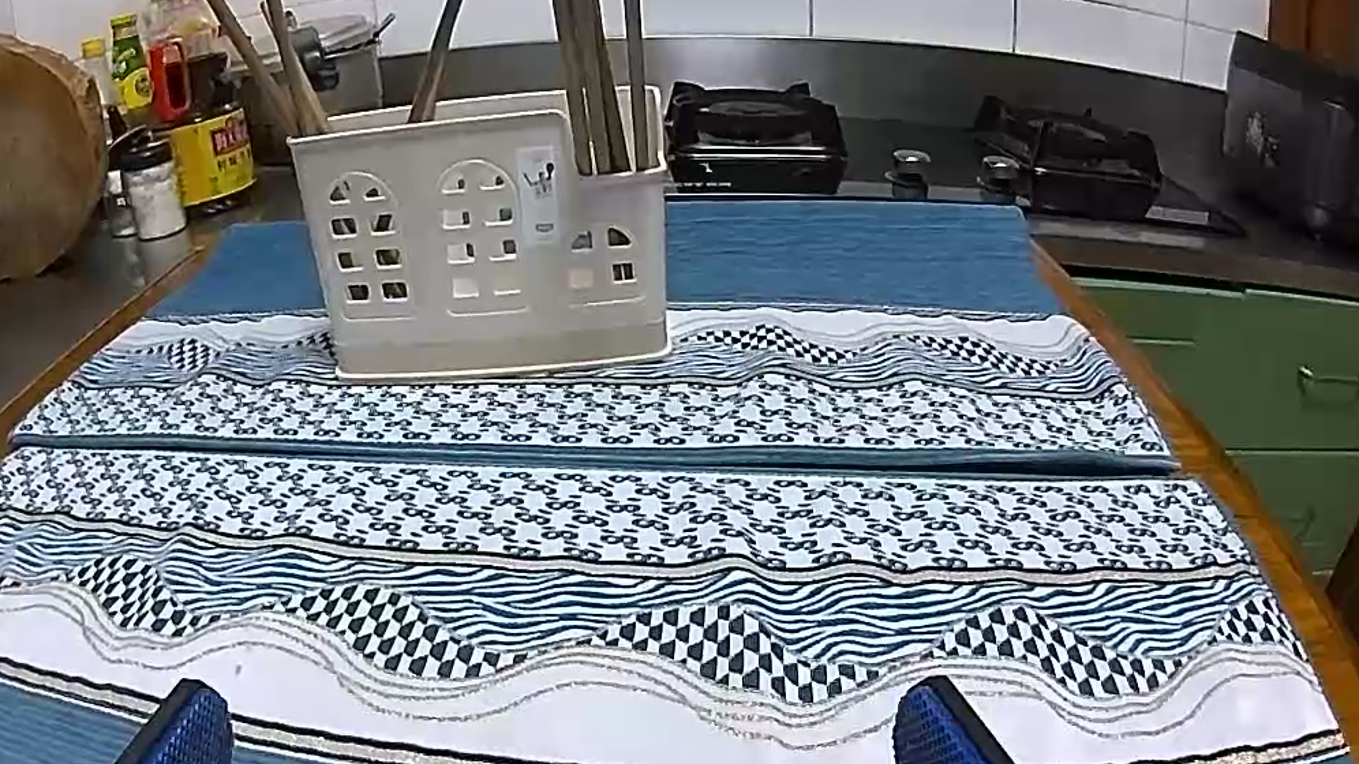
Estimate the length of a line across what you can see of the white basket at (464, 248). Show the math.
True size ≈ 18.8 cm
Edges: (314, 252), (663, 220)
Apparent size = √((663 - 314)² + (252 - 220)²) = 350 px
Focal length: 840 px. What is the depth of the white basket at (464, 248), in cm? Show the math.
Distance = focal length · true size / apparent size = 840 · 18.8 / 350 = 45.1 cm
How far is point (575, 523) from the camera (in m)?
0.35
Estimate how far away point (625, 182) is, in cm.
40.8
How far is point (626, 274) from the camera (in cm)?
43.8
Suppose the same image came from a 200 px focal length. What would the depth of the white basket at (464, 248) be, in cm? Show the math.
Distance = focal length · true size / apparent size = 200 · 18.8 / 350 = 10.7 cm
